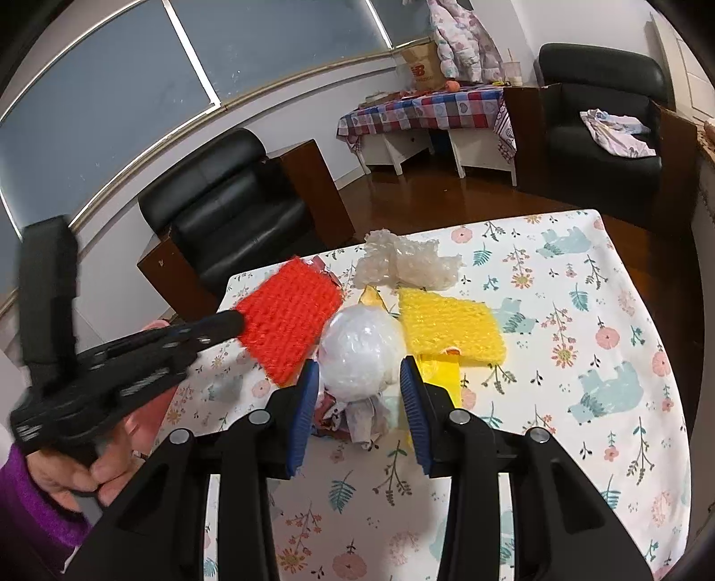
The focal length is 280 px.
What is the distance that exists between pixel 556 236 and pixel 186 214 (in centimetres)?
156.7

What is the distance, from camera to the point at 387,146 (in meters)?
1.710

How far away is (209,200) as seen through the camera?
50.47 inches

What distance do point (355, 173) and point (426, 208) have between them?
0.974 metres

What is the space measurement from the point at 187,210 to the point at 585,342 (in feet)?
5.372

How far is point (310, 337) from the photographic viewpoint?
21.1 centimetres

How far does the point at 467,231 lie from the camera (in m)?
0.278

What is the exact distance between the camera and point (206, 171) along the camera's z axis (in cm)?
125.7

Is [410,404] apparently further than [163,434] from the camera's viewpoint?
No

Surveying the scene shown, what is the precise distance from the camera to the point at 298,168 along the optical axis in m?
1.057

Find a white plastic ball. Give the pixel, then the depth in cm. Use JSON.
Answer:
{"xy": [361, 352], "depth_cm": 15.4}

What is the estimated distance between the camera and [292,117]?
1589 millimetres

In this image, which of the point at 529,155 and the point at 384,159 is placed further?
the point at 384,159

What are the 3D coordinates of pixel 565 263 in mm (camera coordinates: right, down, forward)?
(198, -29, 208)

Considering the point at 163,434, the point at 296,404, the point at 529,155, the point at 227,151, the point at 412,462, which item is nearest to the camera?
the point at 296,404

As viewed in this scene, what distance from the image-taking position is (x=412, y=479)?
144 mm

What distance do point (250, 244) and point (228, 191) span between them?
0.522 meters

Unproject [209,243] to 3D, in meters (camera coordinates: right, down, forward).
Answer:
(-0.735, -0.253, 1.203)
